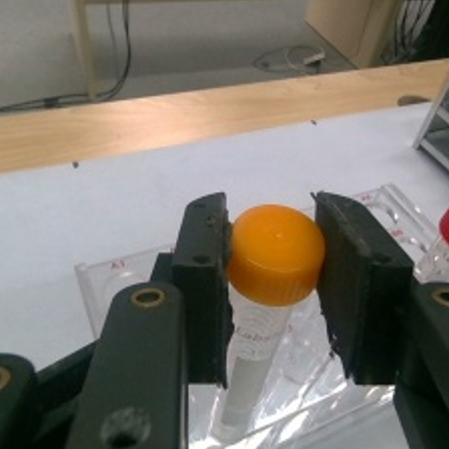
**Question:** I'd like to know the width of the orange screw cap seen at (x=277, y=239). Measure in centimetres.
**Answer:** 2.0 centimetres.

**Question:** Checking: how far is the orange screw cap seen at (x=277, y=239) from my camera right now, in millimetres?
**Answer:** 100 millimetres.

